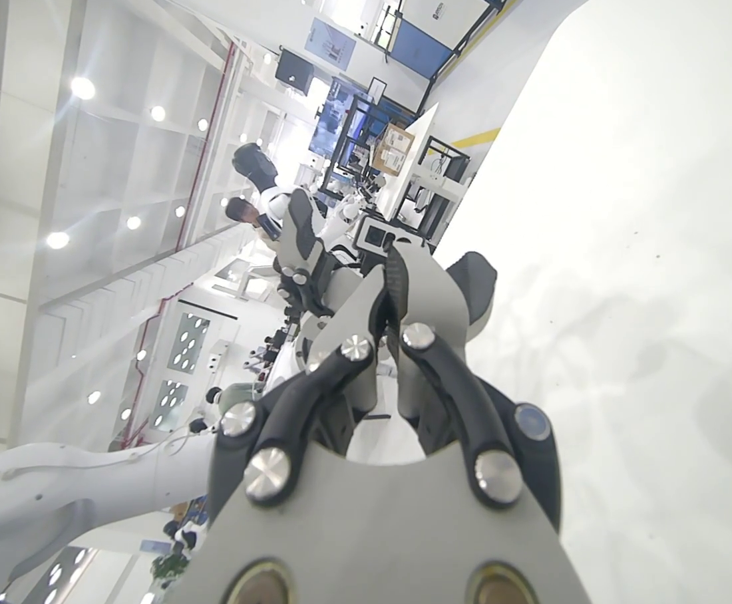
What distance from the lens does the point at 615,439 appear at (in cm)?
17.7

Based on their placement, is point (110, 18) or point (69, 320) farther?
point (69, 320)

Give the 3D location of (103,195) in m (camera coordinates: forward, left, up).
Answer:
(3.950, 3.135, 1.336)

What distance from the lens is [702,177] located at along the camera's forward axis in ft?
0.502

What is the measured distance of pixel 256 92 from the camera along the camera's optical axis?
455.0 centimetres

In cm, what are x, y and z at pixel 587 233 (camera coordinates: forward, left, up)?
(23.0, -19.6, 6.0)

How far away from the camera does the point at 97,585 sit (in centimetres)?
480.0

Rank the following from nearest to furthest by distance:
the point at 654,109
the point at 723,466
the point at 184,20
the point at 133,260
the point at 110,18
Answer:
the point at 723,466, the point at 654,109, the point at 110,18, the point at 184,20, the point at 133,260

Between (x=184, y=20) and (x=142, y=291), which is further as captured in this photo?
(x=142, y=291)

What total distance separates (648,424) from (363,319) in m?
0.187

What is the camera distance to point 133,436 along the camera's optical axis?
5806 mm

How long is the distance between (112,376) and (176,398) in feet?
3.074

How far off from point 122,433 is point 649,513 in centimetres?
717.7

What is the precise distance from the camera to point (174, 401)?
5720 millimetres

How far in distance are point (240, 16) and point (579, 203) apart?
181.14 inches

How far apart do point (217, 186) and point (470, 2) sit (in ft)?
15.093

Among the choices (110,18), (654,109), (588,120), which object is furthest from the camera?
(110,18)

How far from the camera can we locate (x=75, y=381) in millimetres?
4617

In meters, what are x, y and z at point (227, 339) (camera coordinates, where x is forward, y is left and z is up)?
(5.546, 2.281, -0.577)

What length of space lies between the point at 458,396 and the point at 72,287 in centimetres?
546.7

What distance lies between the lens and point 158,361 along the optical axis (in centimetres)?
560.3

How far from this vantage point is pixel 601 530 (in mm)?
174
